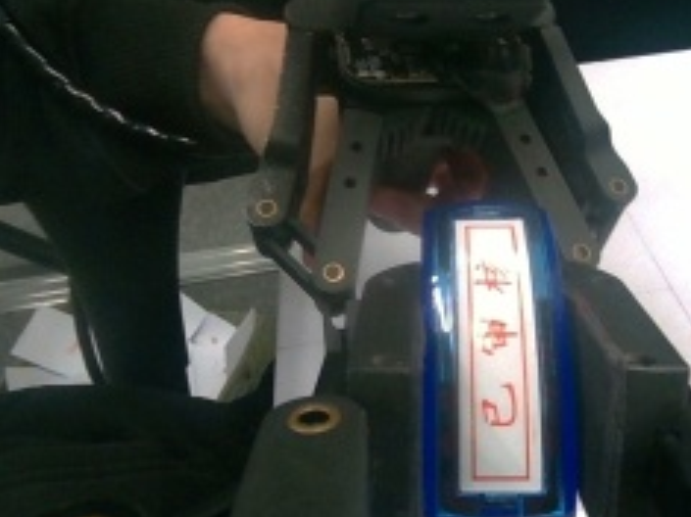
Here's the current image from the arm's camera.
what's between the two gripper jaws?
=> a blue translucent object with a white label
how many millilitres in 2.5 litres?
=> 2500 ml
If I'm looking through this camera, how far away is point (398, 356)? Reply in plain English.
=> From where the picture was taken, point (398, 356) is about 7.8 centimeters away.
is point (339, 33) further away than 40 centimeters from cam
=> no
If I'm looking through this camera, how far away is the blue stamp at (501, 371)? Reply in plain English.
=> Along the camera's viewing axis, the blue stamp at (501, 371) is 8.3 centimeters out.
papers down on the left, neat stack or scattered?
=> They're scattered loosely.
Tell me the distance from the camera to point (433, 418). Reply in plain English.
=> As far as I can tell, point (433, 418) is 8.3 centimeters from the camera.
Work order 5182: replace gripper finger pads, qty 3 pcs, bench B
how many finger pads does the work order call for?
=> 3 pcs
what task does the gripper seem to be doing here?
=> It looks like it's grasping a blue see-through item with a red-lettered label.
